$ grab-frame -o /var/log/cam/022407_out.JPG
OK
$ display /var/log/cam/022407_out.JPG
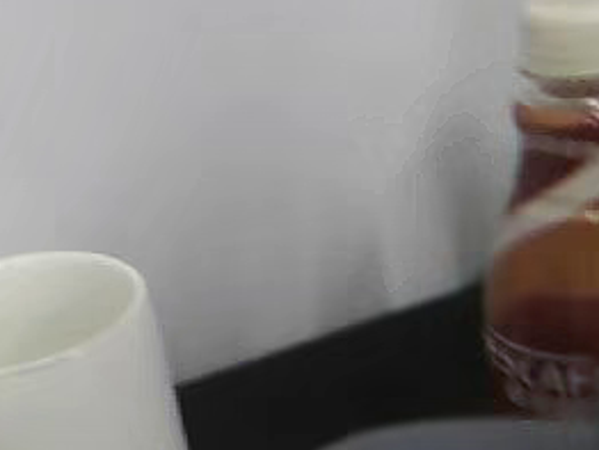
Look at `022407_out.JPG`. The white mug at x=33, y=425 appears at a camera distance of 0.31 metres.
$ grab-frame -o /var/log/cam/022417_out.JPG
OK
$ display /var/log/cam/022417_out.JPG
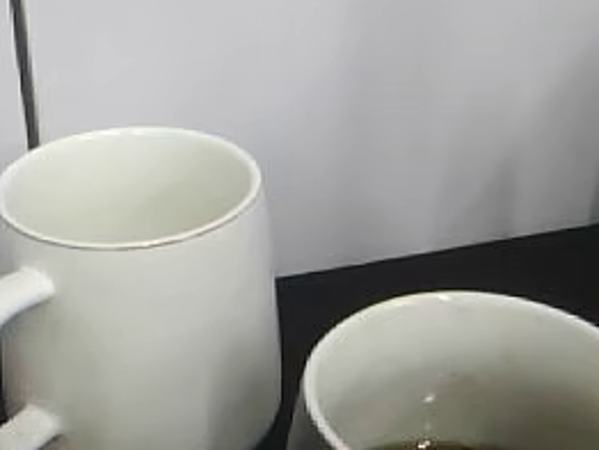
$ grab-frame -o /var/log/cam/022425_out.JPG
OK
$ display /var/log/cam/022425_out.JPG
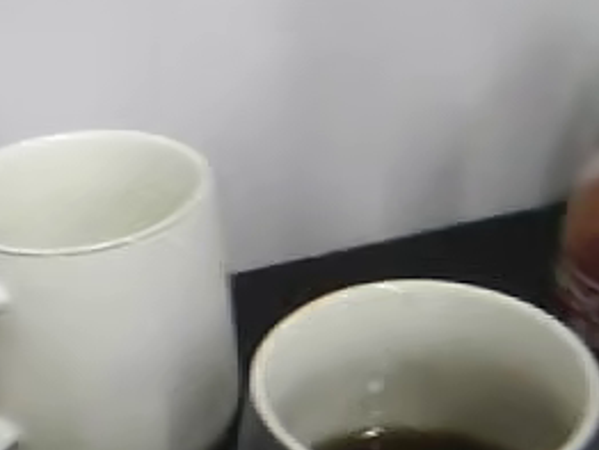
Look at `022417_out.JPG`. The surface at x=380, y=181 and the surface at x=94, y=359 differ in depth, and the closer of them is the surface at x=94, y=359.
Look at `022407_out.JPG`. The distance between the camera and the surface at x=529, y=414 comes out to 0.35 metres.
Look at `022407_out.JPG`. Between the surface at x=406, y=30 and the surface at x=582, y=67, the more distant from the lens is the surface at x=406, y=30.
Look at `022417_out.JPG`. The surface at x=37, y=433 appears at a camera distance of 0.33 metres.
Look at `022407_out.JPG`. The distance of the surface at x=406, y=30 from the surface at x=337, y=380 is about 0.15 metres.
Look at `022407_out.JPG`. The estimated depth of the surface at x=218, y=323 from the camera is 0.47 metres.
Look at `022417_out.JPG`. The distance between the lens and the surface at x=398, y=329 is 0.29 metres.
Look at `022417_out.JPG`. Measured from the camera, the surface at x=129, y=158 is 0.37 metres away.
